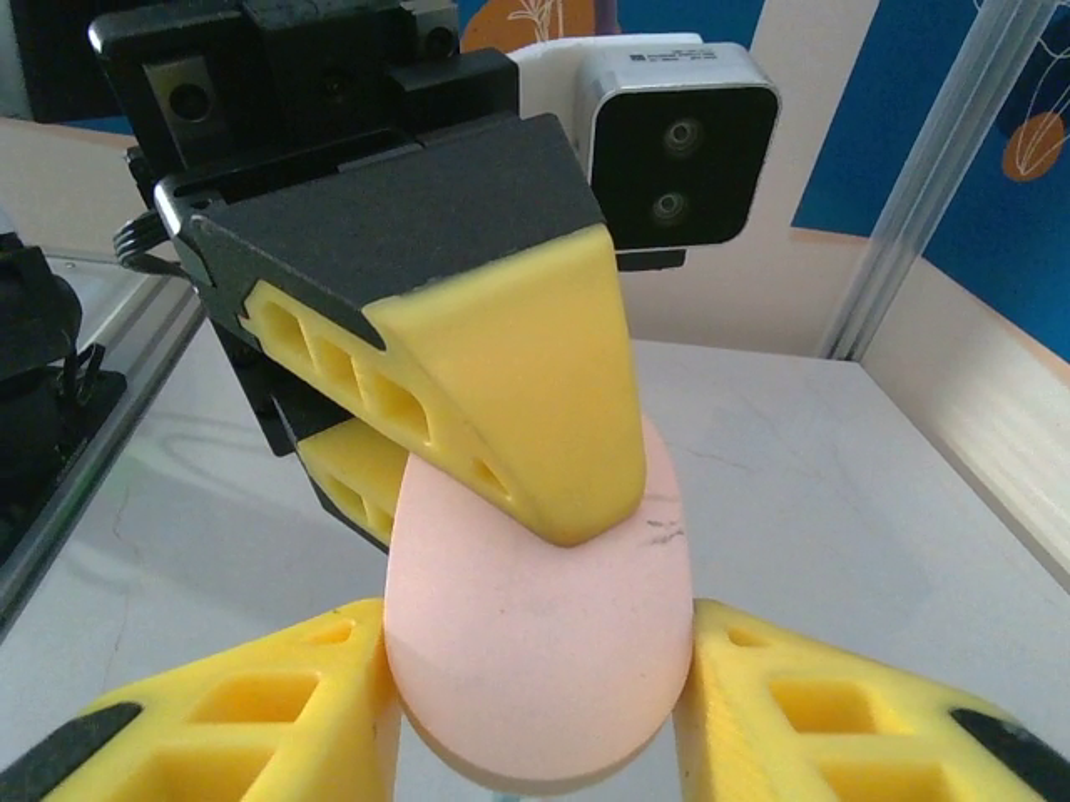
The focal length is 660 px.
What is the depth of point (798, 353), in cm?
82.3
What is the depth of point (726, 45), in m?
0.15
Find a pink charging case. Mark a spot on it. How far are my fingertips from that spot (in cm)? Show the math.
Where the fingertips would meet: at (541, 635), depth: about 9.4 cm
Pink charging case: at (535, 652), depth: about 7.7 cm
Forward = object depth - fingertip depth = 7.7 - 9.4 = -1.7 cm
Right of the fingertips: about -0.1 cm
Down from the fingertips: about -0.4 cm
Total distance = sqrt(forward^2 + right^2 + down^2) = sqrt((-1.7)^2 + (-0.1)^2 + (-0.4)^2) = 1.7 cm
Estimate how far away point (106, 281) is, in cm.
62.9
